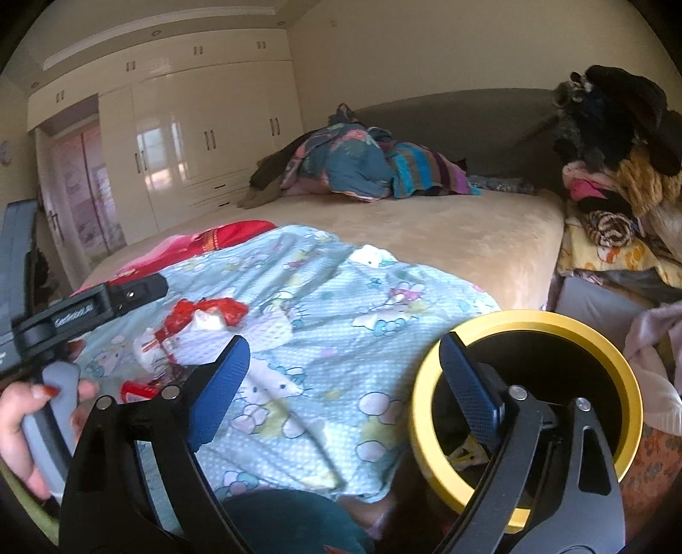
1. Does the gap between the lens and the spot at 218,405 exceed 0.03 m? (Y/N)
Y.
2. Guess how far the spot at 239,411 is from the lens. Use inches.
Roughly 9.3 in.
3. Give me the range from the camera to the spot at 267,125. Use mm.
Roughly 2650 mm.
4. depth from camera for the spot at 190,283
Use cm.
Roughly 54.6 cm.
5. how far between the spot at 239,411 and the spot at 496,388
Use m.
Roughly 0.254 m.
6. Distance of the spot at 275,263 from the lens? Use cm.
Roughly 55.6 cm.
